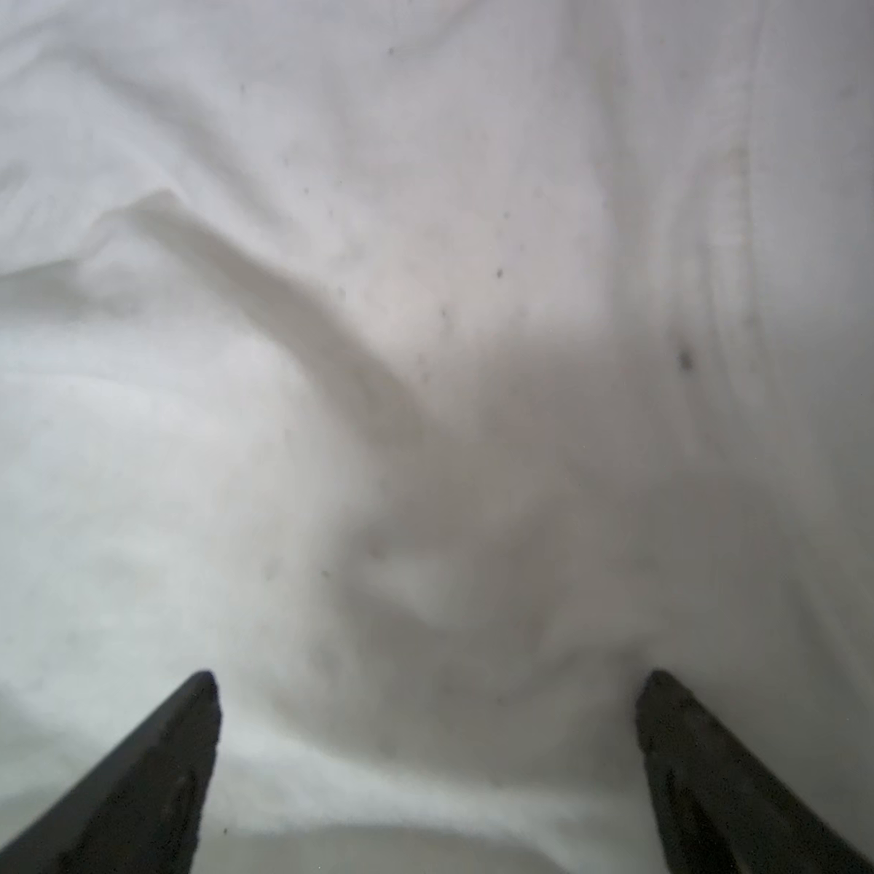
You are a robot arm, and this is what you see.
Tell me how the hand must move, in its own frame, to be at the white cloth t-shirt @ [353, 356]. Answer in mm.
Move 18 millimeters left, 49 millimeters up and 55 millimeters forward.

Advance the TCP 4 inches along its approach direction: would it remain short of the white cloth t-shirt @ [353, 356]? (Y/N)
N

